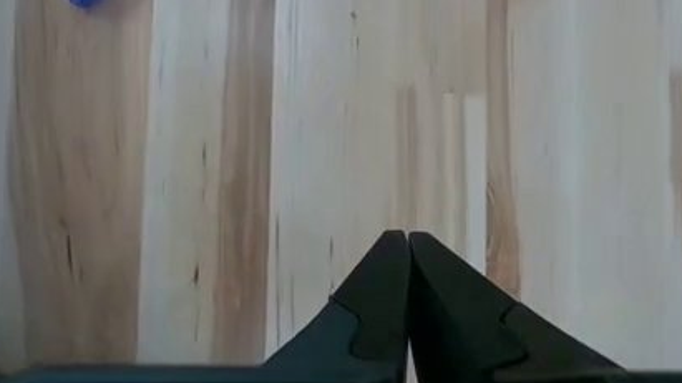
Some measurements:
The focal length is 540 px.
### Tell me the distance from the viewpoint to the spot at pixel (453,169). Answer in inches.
The depth of the spot at pixel (453,169) is 8.5 inches.

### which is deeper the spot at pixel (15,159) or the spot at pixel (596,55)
From the camera's viewpoint, the farther of the spot at pixel (15,159) and the spot at pixel (596,55) is the spot at pixel (596,55).

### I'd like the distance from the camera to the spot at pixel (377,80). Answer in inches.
The spot at pixel (377,80) has a depth from the camera of 8.3 inches.

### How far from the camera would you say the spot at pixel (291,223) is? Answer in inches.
The camera is separated from the spot at pixel (291,223) by 7.9 inches.

